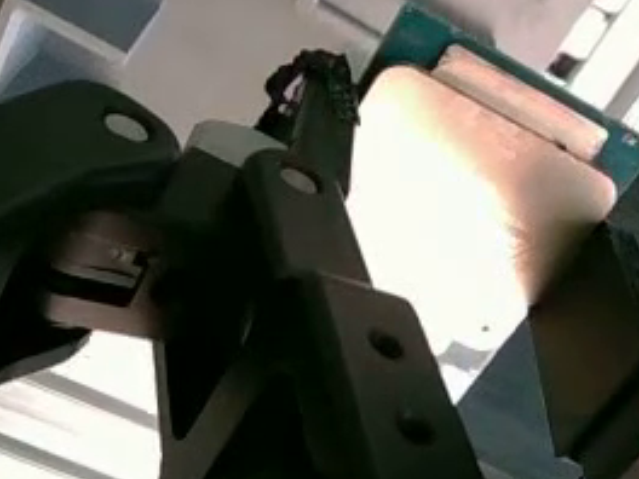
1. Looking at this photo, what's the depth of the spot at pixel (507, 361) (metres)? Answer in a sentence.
The depth at the spot at pixel (507, 361) is 1.397 meters.
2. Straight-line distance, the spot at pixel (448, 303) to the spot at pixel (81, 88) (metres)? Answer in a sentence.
A straight line from the spot at pixel (448, 303) to the spot at pixel (81, 88) would be 0.073 meters long.
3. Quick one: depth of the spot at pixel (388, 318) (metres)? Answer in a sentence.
In camera coordinates, the spot at pixel (388, 318) has a depth of 0.093 meters.
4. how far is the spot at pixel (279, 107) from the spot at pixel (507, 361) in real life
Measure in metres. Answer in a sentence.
From the spot at pixel (507, 361) to the spot at pixel (279, 107) it is 1.293 meters.
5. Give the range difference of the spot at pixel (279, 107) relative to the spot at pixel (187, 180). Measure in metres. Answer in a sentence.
In this image, the spot at pixel (279, 107) is behind the spot at pixel (187, 180) by roughly 0.038 meters.
